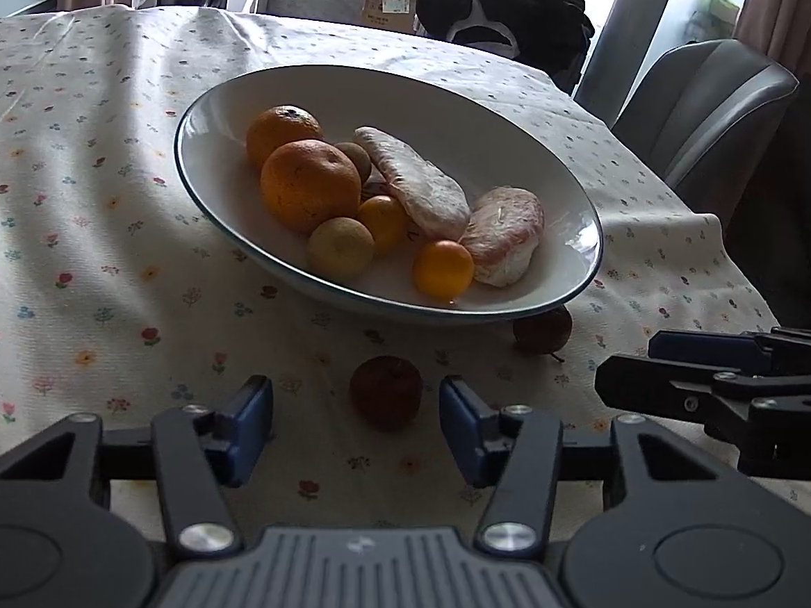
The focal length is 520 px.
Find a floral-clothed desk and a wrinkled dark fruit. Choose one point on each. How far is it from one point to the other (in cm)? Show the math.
Floral-clothed desk: at (17, 232), depth ≈ 19.7 cm
Wrinkled dark fruit: at (387, 392), depth ≈ 16.8 cm
Offset in the image plane ≈ 17.4 cm
Depth offset = 19.7 - 16.8 = 2.9 cm
Total distance = √(offset in the image plane² + depth offset²) = √(17.4² + 2.9²) = 17.6 cm
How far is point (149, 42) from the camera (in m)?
0.362
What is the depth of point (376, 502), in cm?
15.1
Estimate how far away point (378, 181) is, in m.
0.252
